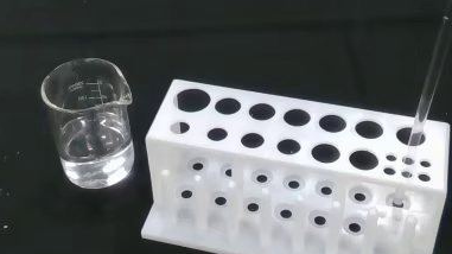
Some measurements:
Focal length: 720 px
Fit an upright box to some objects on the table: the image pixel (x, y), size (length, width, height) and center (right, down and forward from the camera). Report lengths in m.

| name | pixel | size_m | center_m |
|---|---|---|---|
| glass beaker | [87, 100] | [0.071, 0.067, 0.098] | [-0.116, -0.002, 0.633] |

